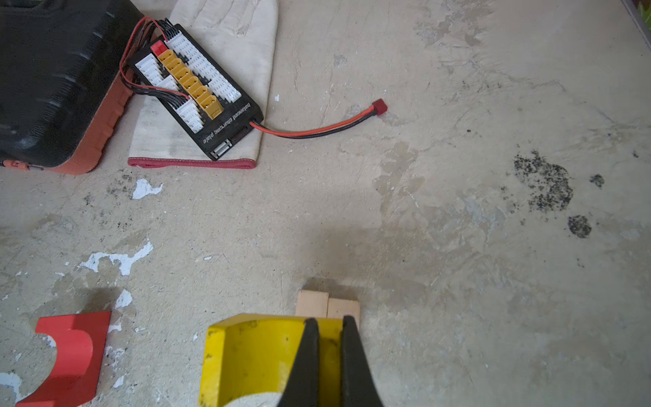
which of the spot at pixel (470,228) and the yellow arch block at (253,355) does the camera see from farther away The spot at pixel (470,228)
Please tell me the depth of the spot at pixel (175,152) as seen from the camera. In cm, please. 23.3 cm
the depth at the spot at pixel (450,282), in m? 0.191 m
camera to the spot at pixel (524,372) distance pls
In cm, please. 17.0 cm
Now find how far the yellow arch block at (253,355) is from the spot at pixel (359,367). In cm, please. 5.8 cm
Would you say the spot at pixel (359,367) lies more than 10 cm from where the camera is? No
